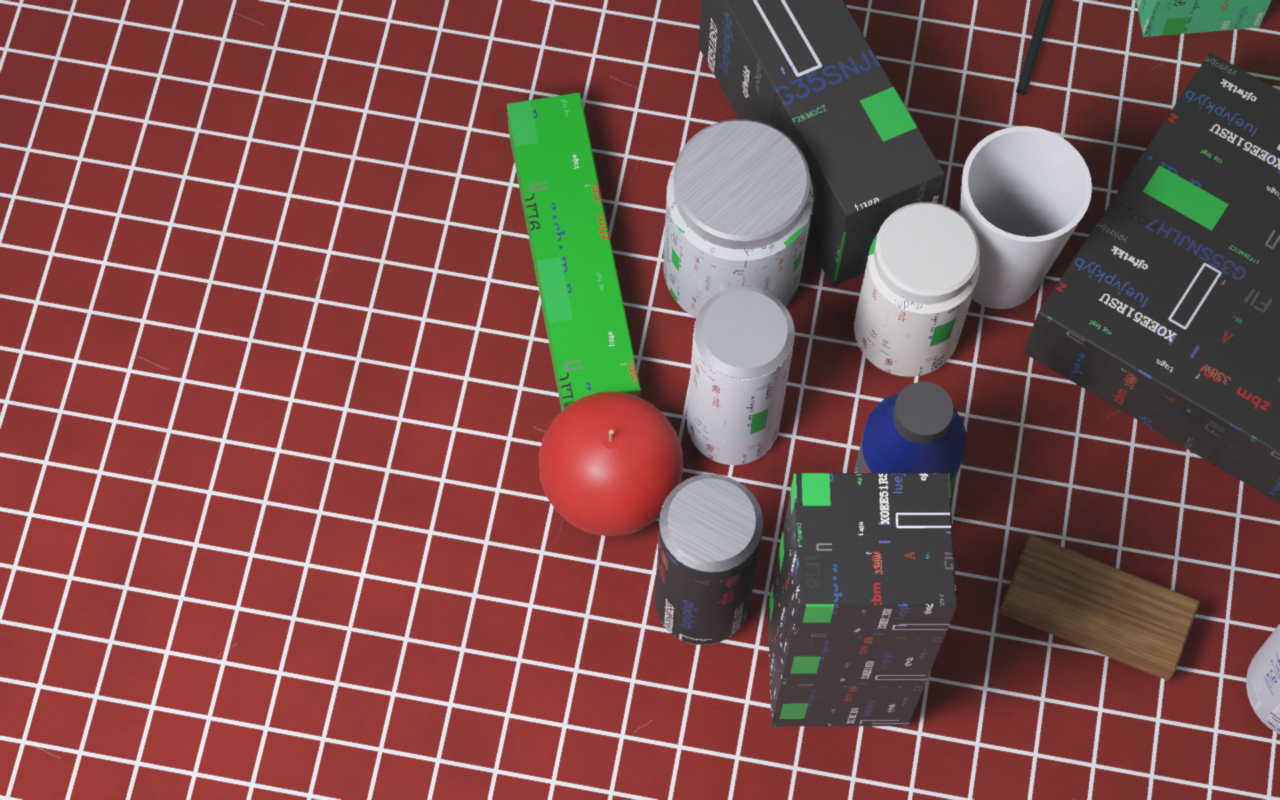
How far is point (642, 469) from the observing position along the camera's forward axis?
1.404 meters

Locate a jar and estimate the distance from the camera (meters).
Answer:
(736, 214), 1.410 meters

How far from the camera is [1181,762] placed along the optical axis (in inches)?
55.76

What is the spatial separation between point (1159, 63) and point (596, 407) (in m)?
0.433

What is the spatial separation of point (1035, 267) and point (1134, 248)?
0.061 m

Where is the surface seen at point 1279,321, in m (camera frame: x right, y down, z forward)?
(0.358, -0.044, 1.455)

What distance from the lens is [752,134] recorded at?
1429 millimetres

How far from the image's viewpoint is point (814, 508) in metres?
1.242

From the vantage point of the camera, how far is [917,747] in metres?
1.417

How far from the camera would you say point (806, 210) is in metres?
1.431

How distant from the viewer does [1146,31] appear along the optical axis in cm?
158.4

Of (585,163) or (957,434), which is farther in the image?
(585,163)

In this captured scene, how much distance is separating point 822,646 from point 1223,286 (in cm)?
35.2

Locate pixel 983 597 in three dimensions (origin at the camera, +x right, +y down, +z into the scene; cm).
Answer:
(19.2, 11.0, 145.1)

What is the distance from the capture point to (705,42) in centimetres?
156.3

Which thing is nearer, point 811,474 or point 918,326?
point 811,474

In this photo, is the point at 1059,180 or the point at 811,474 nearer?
the point at 811,474

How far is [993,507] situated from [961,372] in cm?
8.4
